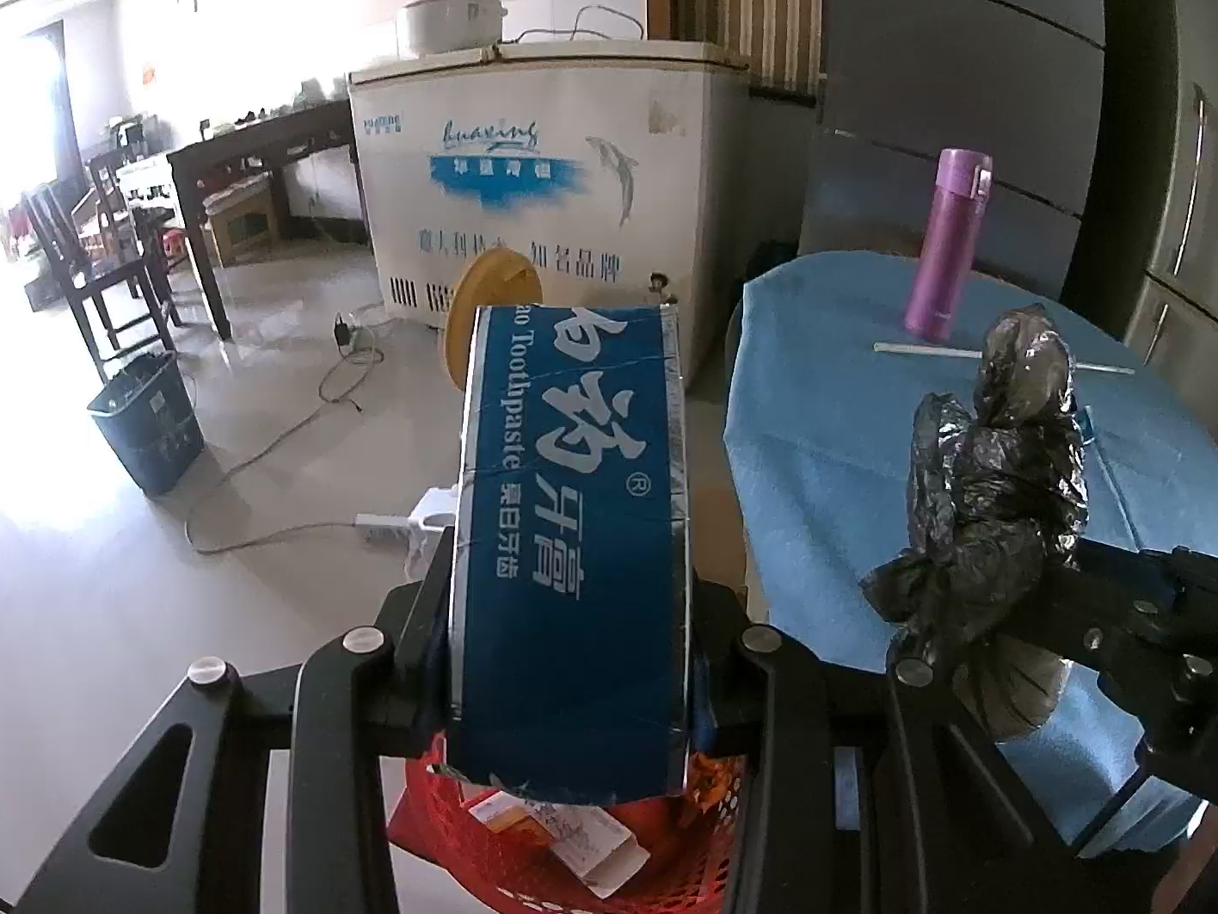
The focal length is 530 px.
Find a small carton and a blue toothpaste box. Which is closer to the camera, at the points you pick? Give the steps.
Small carton: pixel (556, 835), depth ≈ 24.8 cm
Blue toothpaste box: pixel (569, 529), depth ≈ 8.6 cm
Depths: 8.6 < 24.8
Closer to the camera: blue toothpaste box
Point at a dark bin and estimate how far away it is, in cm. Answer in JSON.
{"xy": [148, 422], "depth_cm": 102.9}
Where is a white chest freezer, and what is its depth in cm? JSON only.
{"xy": [548, 194], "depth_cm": 117.9}
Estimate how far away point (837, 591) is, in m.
0.261
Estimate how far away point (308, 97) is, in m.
2.109
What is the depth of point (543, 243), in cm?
126.1
